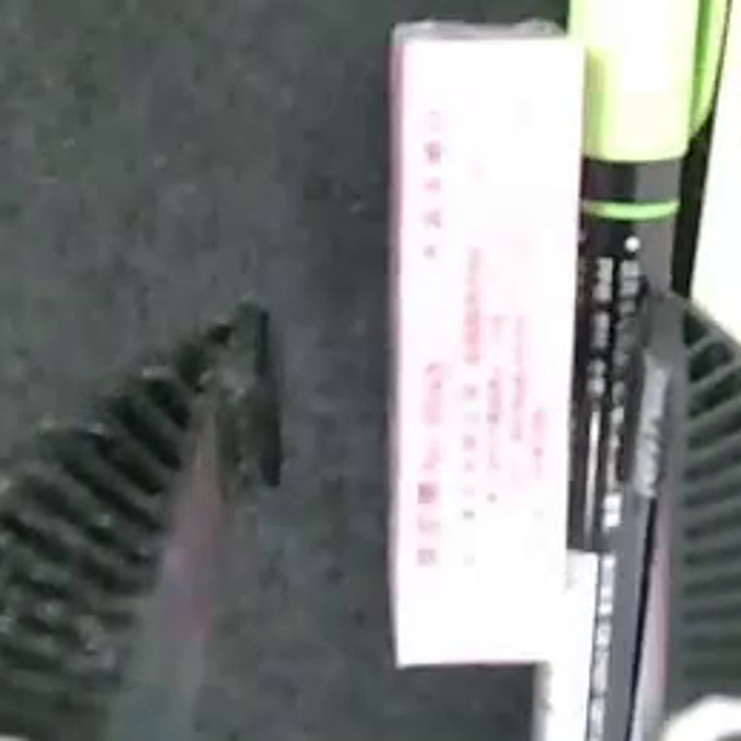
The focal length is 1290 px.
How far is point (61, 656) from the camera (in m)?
0.088
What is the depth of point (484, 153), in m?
0.113
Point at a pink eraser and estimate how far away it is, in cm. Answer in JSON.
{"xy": [487, 95], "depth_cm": 11.1}
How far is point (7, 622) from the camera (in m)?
0.089
